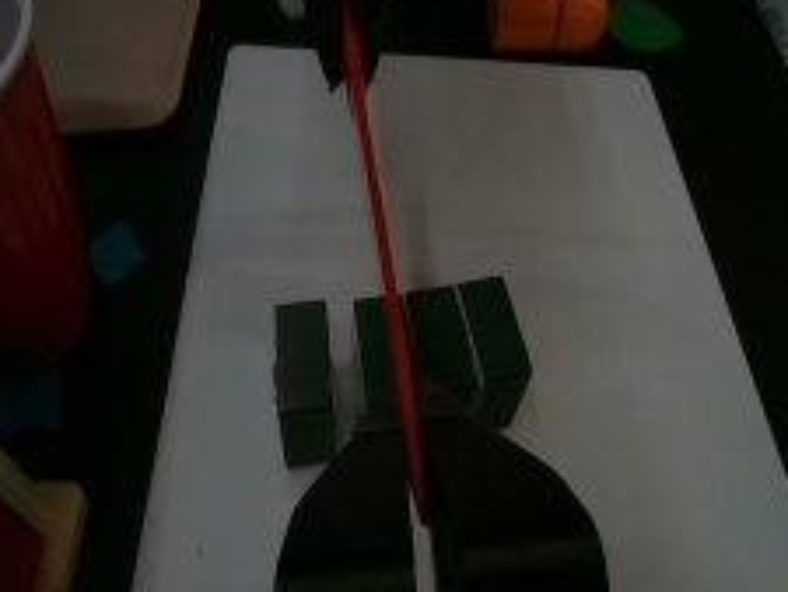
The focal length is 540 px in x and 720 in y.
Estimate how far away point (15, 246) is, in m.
0.195
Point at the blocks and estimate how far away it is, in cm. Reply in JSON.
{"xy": [320, 373], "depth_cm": 20.1}
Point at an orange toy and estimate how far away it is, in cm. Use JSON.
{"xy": [548, 8], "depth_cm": 34.6}
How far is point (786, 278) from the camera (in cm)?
29.3
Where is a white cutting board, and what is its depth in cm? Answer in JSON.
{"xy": [548, 215], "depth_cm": 29.7}
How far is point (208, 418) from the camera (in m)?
0.231
